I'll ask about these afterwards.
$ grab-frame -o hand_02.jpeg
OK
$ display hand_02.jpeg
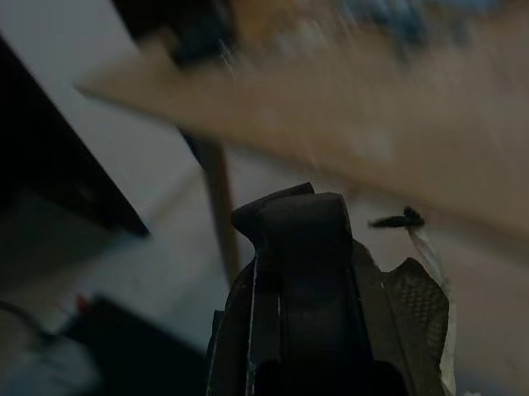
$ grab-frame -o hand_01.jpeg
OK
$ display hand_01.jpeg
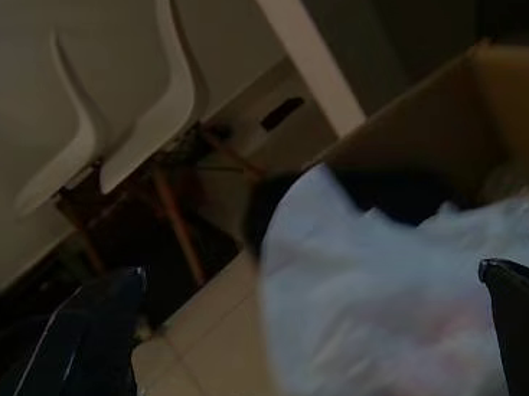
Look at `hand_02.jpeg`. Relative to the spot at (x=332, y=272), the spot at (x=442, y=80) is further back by 23 cm.
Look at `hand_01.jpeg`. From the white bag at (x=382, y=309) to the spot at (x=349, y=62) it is 77 cm.
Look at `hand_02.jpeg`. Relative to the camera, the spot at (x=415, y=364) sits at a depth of 6 cm.
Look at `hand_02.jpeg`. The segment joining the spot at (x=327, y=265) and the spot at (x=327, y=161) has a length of 18 cm.
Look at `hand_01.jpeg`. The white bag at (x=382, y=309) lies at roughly 31 cm from the camera.
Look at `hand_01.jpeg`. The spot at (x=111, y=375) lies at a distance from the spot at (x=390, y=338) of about 24 cm.
